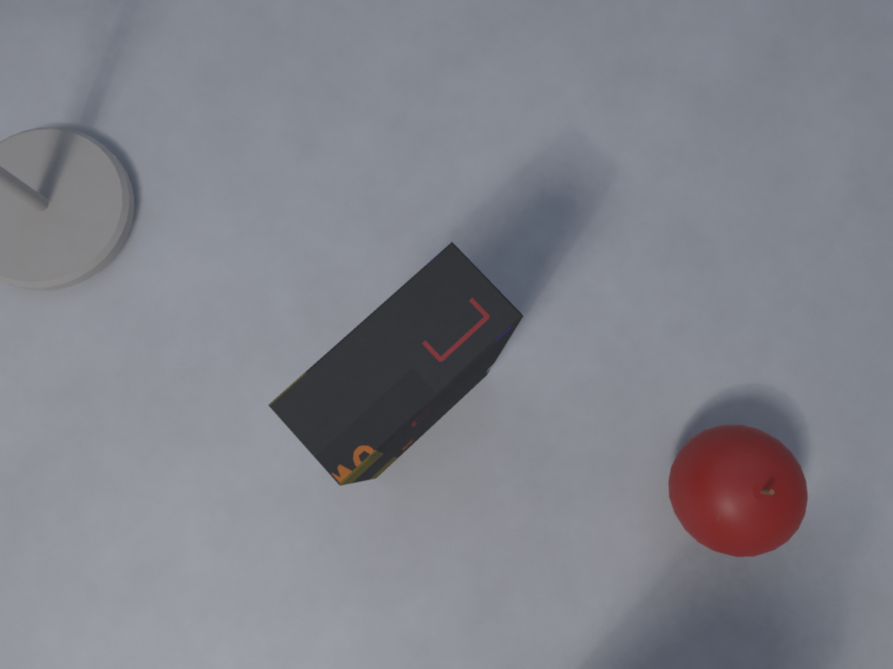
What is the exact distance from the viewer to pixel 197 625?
1.381ft

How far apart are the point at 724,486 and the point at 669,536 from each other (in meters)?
0.07

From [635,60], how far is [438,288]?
30.6 centimetres

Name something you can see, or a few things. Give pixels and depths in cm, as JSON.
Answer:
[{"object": "box", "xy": [399, 369], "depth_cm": 26.8}]

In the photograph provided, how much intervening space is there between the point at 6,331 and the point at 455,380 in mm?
329

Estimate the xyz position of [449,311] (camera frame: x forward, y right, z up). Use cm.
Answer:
(27.3, 0.1, 0.9)

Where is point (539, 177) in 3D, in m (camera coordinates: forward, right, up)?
(0.476, 0.061, 0.104)

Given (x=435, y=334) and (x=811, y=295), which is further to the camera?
(x=811, y=295)

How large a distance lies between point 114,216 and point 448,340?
0.28 meters

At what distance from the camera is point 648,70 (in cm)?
49.2

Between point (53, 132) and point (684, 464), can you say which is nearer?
point (684, 464)

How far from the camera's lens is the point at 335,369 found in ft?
0.88

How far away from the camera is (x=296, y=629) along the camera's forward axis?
42.2 cm

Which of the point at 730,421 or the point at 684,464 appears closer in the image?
the point at 684,464

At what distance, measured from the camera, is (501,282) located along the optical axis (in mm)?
463

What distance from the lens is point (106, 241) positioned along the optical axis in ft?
1.47

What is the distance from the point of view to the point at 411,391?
0.27m

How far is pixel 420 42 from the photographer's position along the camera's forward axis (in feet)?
1.61
